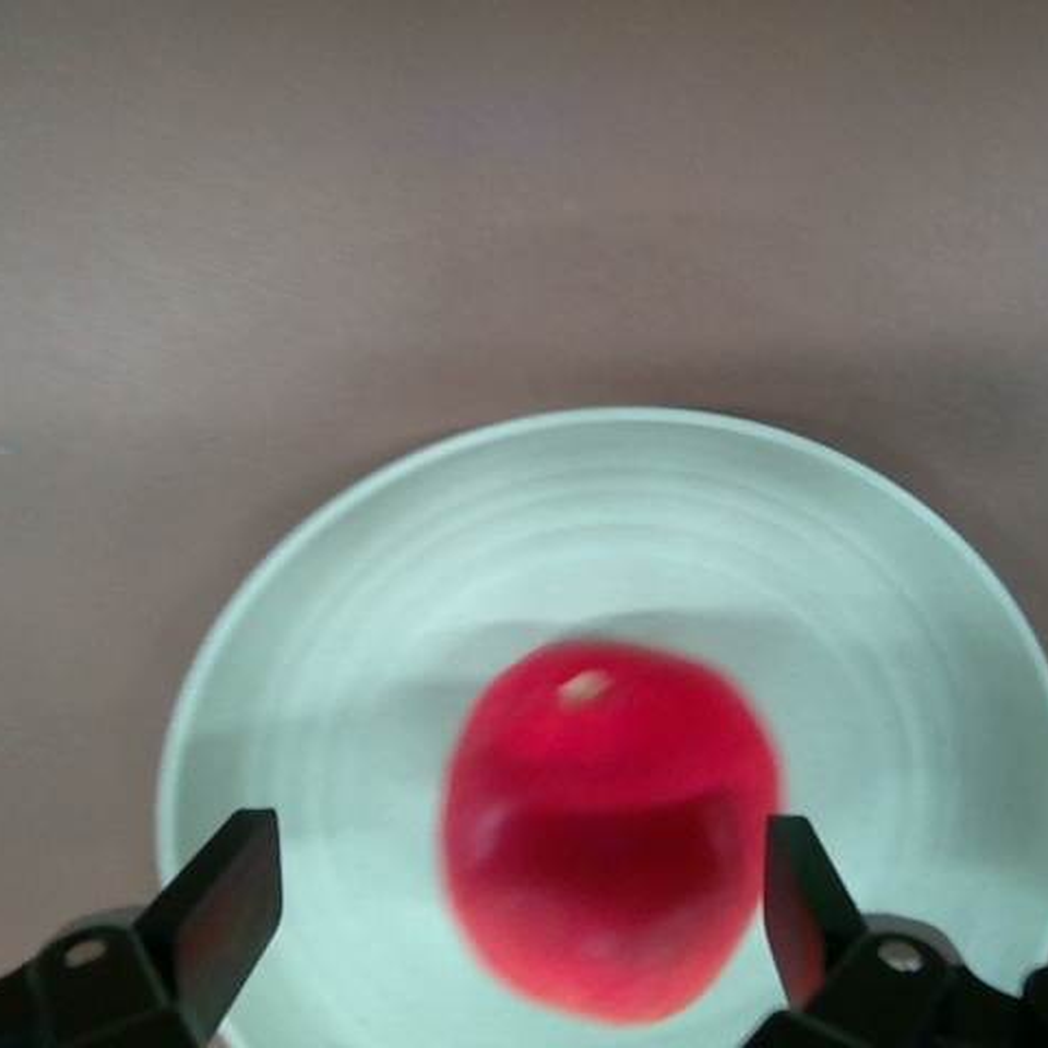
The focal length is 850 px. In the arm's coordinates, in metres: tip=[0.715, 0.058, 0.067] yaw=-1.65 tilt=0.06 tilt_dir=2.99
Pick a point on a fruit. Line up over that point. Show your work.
Fruit: at (612, 784)
Where the gripper would land: (538, 763)
Gap right in the picture: about 0.017 m
Gap up in the picture: about -0.004 m
Picture right, in the arm's axes = (cos(yaw), sin(yaw)) = (cos(-1.65), sin(-1.65)) = (-0.079, -0.997)
Picture up, in the arm's axes = (-sin(yaw), cos(yaw)) = (0.997, -0.079)
Move = gap right * picture right + gap up * picture up = 0.017 * (-0.079, -0.997) + (-0.004) * (0.997, -0.079) = (-0.005, -0.017) m
Goal = tip + move = (0.715, 0.058) + (-0.005, -0.017) = (0.710, 0.041) m
Distance to move = sqrt((-0.005)^2 + (-0.017)^2) = 0.018 m
Lined up to begin with (within 0.02 m)? 0.018 < 0.02, so yes
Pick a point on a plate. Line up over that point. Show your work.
Plate: at (723, 540)
Where the gripper would land: (538, 763)
Gap right in the picture: about 0.046 m
Gap up in the picture: about 0.047 m
Picture right, in the arm's axes = (cos(yaw), sin(yaw)) = (cos(-1.65), sin(-1.65)) = (-0.079, -0.997)
Picture up, in the arm's axes = (-sin(yaw), cos(yaw)) = (0.997, -0.079)
Move = gap right * picture right + gap up * picture up = 0.046 * (-0.079, -0.997) + 0.047 * (0.997, -0.079) = (0.043, -0.050) m
Goal = tip + move = (0.715, 0.058) + (0.043, -0.050) = (0.758, 0.008) m
Distance to move = sqrt(0.043^2 + (-0.050)^2) = 0.066 m
Lined up to begin with (within 0.02 m)? 0.066 >= 0.02, so no
